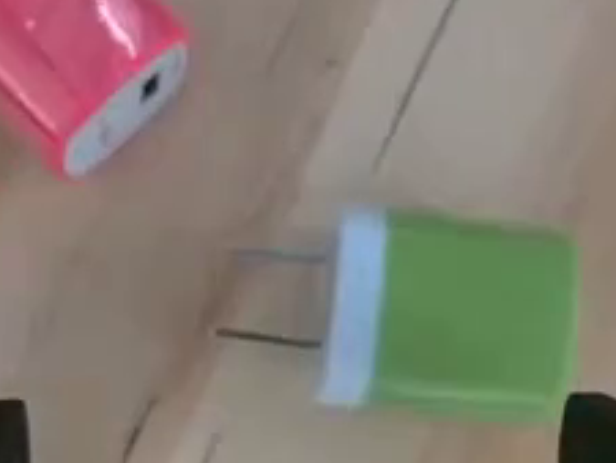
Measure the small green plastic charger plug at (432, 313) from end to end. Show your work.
Physical size ≈ 3.6 cm
Edges: (331, 304), (577, 327)
Apparent size = sqrt((577 - 331)^2 + (327 - 304)^2) = 247 px
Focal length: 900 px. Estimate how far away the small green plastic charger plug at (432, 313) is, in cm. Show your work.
Distance = focal length * physical size / apparent size = 900 * 3.6 / 247 = 13.1 cm
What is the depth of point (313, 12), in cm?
15.7
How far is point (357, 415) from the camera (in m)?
0.154
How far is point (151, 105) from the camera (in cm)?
15.1
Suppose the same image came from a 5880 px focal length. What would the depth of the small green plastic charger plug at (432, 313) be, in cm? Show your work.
Distance = focal length * physical size / apparent size = 5880 * 3.6 / 247 = 85.7 cm
